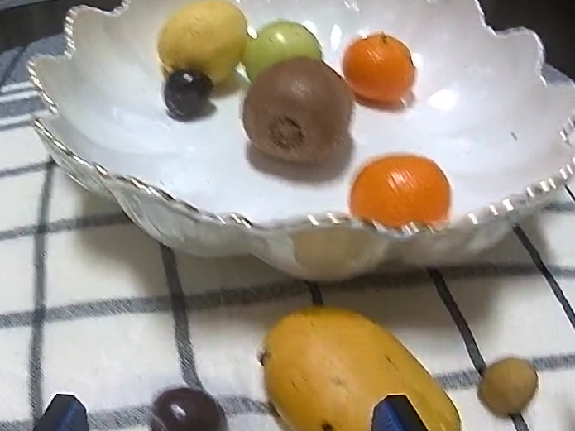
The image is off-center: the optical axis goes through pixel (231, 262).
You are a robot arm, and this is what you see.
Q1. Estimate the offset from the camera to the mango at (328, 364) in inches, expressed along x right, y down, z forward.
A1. [1.2, 1.1, 6.2]

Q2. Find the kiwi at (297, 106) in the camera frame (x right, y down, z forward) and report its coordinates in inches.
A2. [1.2, -3.0, 8.9]

